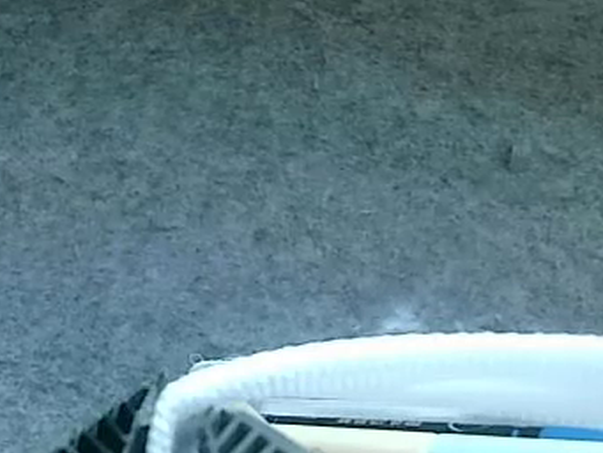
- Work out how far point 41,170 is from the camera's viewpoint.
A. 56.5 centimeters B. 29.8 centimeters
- B
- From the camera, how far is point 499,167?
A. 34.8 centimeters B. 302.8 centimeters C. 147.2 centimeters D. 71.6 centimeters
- A
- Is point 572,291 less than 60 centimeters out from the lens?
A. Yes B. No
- A
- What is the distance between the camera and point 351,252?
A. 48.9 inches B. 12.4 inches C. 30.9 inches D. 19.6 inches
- B
